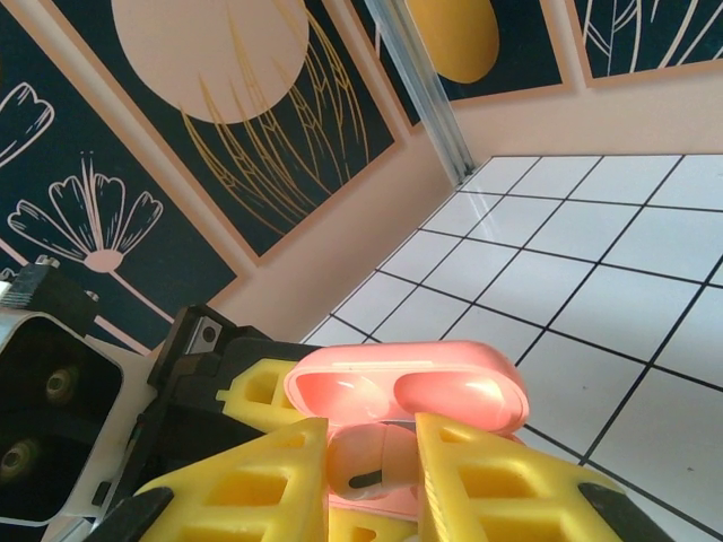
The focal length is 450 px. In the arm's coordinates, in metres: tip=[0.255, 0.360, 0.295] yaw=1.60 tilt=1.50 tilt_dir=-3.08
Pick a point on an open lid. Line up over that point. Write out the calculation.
Open lid: at (407, 390)
Going straight down, the gripper lands at: (371, 440)
Offset right in the picture ≈ 0.008 m
Offset up in the picture ≈ 0.013 m
Picture right, in the arm's axes = (cos(yaw), sin(yaw)) = (cos(1.60), sin(1.60)) = (-0.029, 1.000)
Picture up, in the arm's axes = (-sin(yaw), cos(yaw)) = (-1.000, -0.029)
Move = offset right × picture right + offset up × picture up = 0.008 × (-0.029, 1.000) + 0.013 × (-1.000, -0.029) = (-0.013, 0.008) m
New position = tip + move = (0.255, 0.360) + (-0.013, 0.008) = (0.242, 0.368) m
Length of the move = √((-0.013)² + 0.008²) = 0.015 m
Already lined up (within 0.02 m)? 0.015 < 0.02, so yes
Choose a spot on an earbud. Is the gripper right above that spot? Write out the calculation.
Earbud: at (379, 464)
Going straight down, the gripper lands at: (371, 440)
Offset right in the picture ≈ 0.002 m
Offset up in the picture ≈ -0.006 m
Picture right, in the arm's axes = (cos(yaw), sin(yaw)) = (cos(1.60), sin(1.60)) = (-0.029, 1.000)
Picture up, in the arm's axes = (-sin(yaw), cos(yaw)) = (-1.000, -0.029)
Move = offset right × picture right + offset up × picture up = 0.002 × (-0.029, 1.000) + (-0.006) × (-1.000, -0.029) = (0.006, 0.002) m
New position = tip + move = (0.255, 0.360) + (0.006, 0.002) = (0.261, 0.362) m
Length of the move = √(0.006² + 0.002²) = 0.006 m
Lined up (within 0.02 m)? 0.006 < 0.02, so yes
